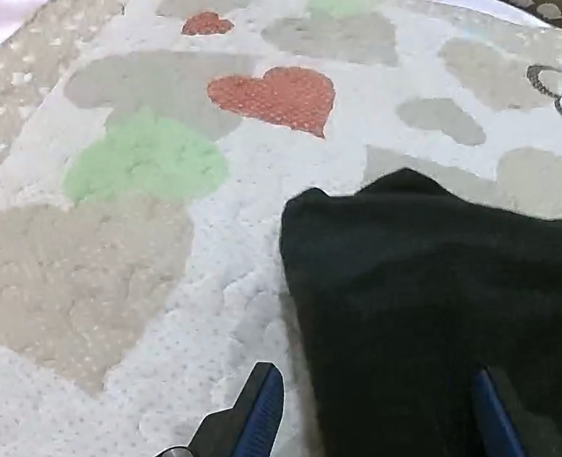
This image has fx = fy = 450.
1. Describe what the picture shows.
A piece of dark fabric lies on a pale quilt with red, green and beige hearts, with two gripper fingers at the bottom edge.
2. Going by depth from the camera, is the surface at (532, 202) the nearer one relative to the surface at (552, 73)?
Yes
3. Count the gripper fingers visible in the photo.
Two
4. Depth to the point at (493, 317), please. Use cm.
13.9 cm
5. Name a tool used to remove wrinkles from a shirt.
An iron
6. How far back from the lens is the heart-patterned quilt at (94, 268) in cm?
20.0 cm
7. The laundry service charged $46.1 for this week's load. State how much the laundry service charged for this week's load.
The laundry service charged $46.1.
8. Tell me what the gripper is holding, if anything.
Nothing that can be seen
